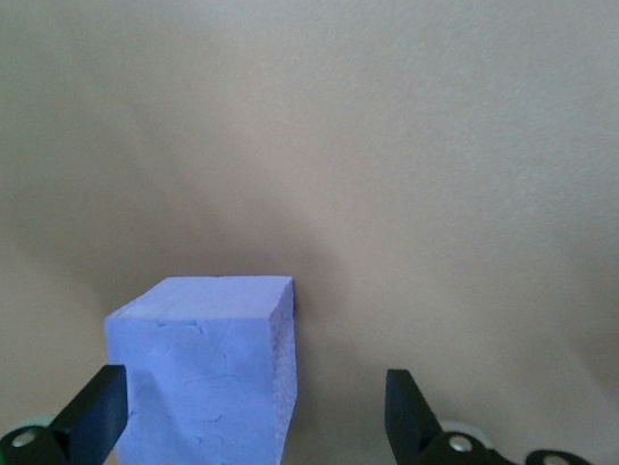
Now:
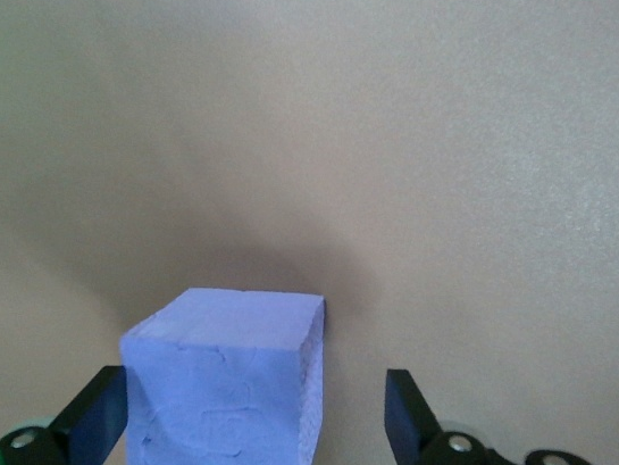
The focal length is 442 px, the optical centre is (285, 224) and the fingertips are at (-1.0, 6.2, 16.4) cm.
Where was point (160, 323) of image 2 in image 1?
[141, 306]
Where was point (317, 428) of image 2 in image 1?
[292, 398]
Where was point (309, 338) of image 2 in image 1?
[279, 310]
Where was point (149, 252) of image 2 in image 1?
[130, 247]
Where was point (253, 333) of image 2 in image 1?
[228, 308]
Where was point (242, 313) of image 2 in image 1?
[217, 293]
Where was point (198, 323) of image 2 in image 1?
[176, 303]
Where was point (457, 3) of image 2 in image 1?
[406, 12]
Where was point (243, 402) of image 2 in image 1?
[220, 370]
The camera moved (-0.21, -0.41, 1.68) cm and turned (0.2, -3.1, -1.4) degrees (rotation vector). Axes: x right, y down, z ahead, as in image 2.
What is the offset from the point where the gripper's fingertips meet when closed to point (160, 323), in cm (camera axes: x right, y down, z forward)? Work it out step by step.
Same point in image 1: (141, 306)
Lens distortion: small
Corrected for the turn = (141, 306) rotated by (-0.2, 3.1, 1.4) degrees = (165, 303)
Shift in y = 303 - 323 = -20 px
Pixels from centre = 303 - 224 = 79 px
Depth = (focal length × move down - pixels from centre × move ahead) / shift = (442 × (-0.41) - 79 × 1.68) / (-20) = (-181.22 - 132.72) / (-20) = -313.94 / (-20) = 15.7 cm
Right of the camera = (x - centre x) × depth / focal length = (160 - 285) × 15.7 / 442 = -4.4 cm
Down from the camera = (y - centre y) × depth / focal length = (323 - 224) × 15.7 / 442 = 3.5 cm
Offset = (right, down, depth) - fingertips = (-4.4, 3.5, 15.7) - (-1.0, 6.2, 16.4) = (-3.4, -2.7, -0.7) cm
Would the fingertips close on that exact spot? no
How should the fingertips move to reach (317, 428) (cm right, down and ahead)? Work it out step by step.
Same point in image 1: (292, 398)
Lens distortion: small
Corrected for the turn = (292, 398) rotated by (-0.2, 3.1, 1.4) degrees = (312, 401)
Shift in y = 401 - 428 = -27 px
Pixels from centre = 401 - 224 = 177 px
Depth = (focal length × move down - pixels from centre × move ahead) / shift = (442 × (-0.41) - 177 × 1.68) / (-27) = (-181.22 - 297.36) / (-27) = -478.58 / (-27) = 17.7 cm
Right of the camera = (x - centre x) × depth / focal length = (317 - 285) × 17.7 / 442 = 1.3 cm
Down from the camera = (y - centre y) × depth / focal length = (428 - 224) × 17.7 / 442 = 8.2 cm
Offset = (right, down, depth) - fingertips = (1.3, 8.2, 17.7) - (-1.0, 6.2, 16.4) = (2.3, 2.0, 1.3) cm
Would the fingertips close on that exact spot? no
